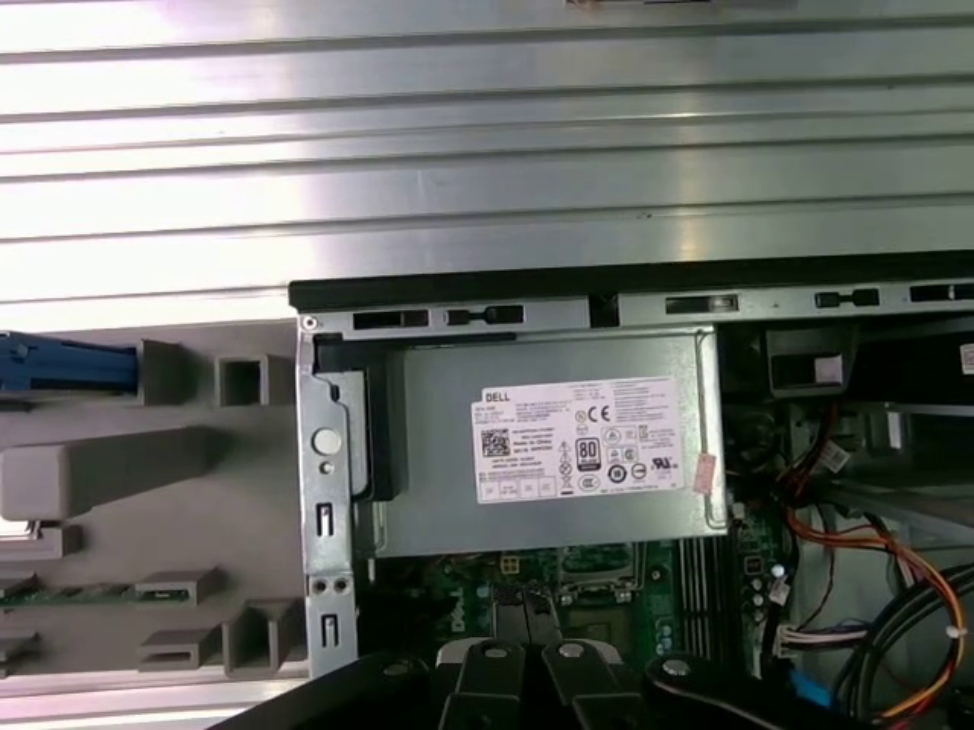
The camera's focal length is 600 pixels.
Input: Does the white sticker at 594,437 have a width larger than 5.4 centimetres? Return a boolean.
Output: False
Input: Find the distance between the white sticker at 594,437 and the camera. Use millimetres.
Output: It's roughly 222 millimetres from the lens.
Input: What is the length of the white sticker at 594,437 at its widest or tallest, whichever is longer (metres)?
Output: It's 0.077 metres long.
